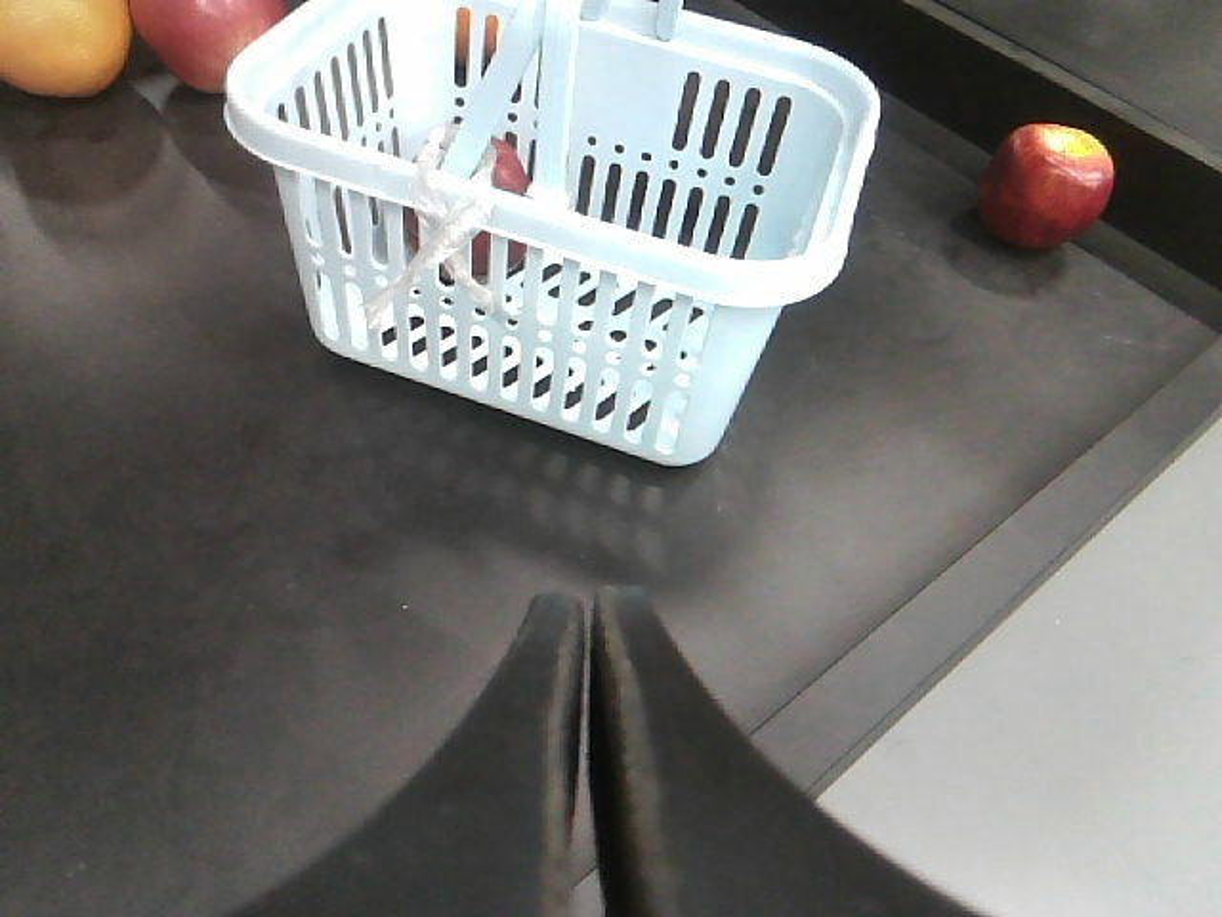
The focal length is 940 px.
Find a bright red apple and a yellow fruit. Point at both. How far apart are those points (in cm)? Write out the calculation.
Bright red apple: at (1051, 176), depth ≈ 58.8 cm
Yellow fruit: at (62, 46), depth ≈ 57.2 cm
Difference across the image ≈ 60.6 cm
Depth difference = 58.8 − 57.2 = 1.6 cm
Straight-line distance = √(difference across the image² + depth difference²) = √(60.6² + 1.6²) = 60.6 cm
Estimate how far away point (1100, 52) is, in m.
0.757
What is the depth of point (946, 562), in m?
0.454
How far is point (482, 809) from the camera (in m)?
0.071
